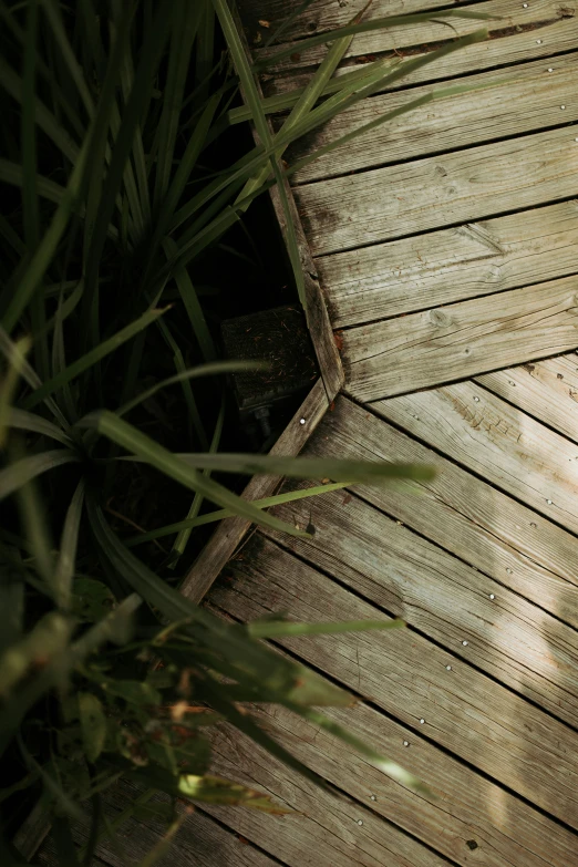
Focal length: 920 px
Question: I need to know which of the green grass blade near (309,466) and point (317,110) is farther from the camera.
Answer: point (317,110)

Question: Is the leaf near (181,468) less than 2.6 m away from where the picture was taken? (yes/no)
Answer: yes

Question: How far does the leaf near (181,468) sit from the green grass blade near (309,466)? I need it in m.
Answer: 0.23 m

